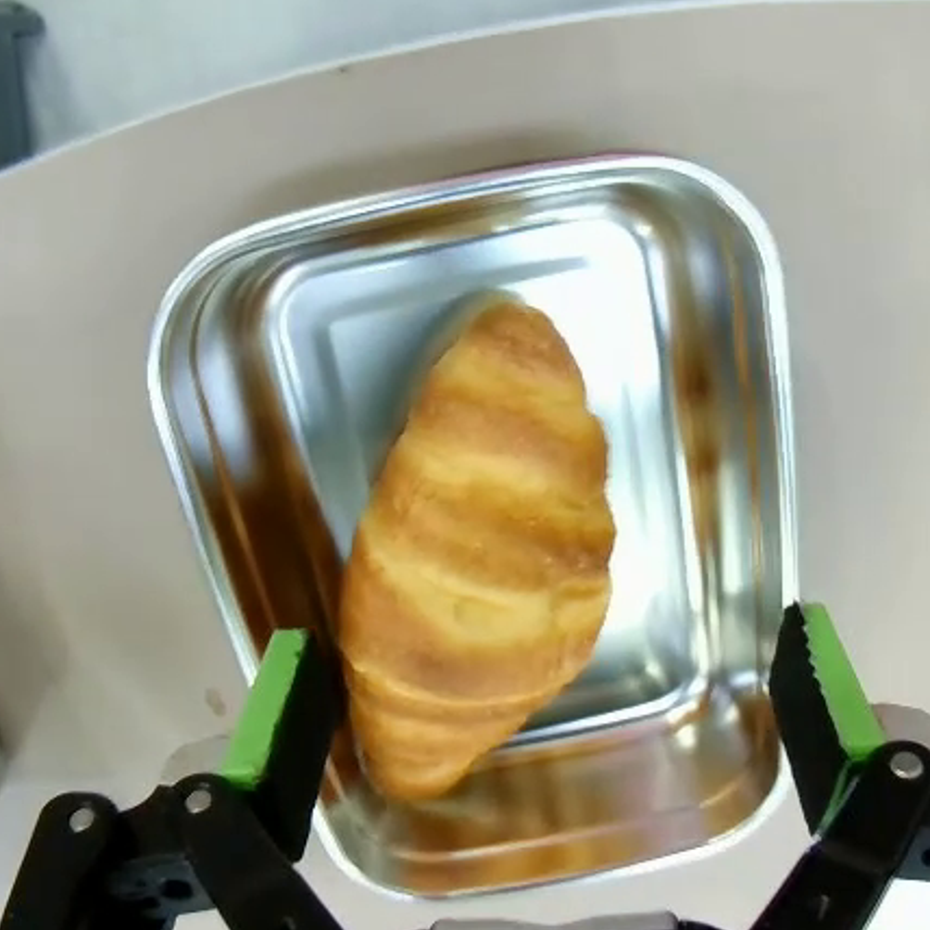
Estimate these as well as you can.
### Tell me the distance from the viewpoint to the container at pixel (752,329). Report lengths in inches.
6.2in.

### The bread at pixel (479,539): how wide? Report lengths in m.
0.063m.

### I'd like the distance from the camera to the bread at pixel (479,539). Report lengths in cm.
17.5cm.

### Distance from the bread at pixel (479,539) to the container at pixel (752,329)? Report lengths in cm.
7.5cm.

